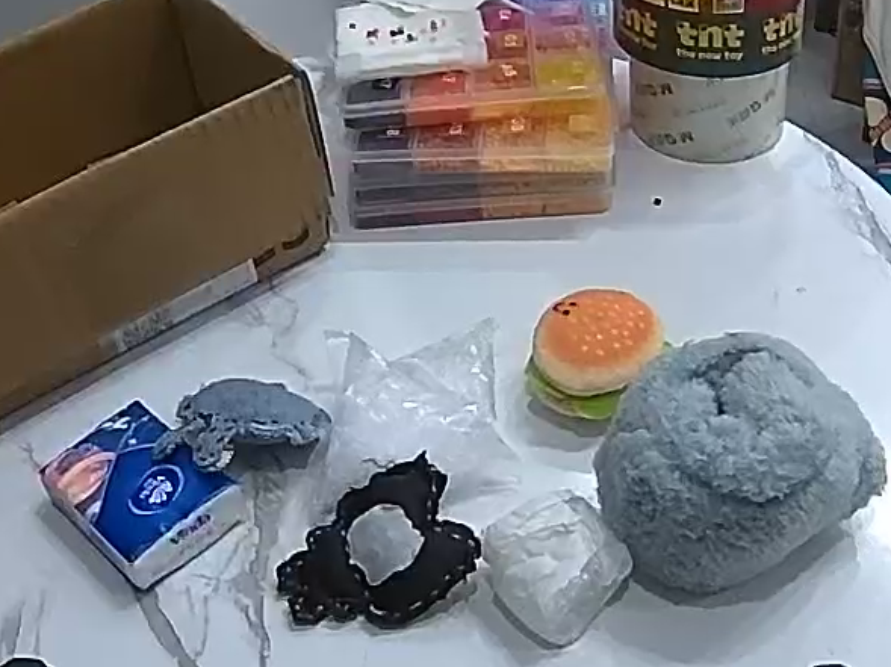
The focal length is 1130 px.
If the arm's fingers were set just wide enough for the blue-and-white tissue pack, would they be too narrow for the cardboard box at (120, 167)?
yes
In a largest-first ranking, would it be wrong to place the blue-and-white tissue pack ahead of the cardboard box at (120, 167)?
yes
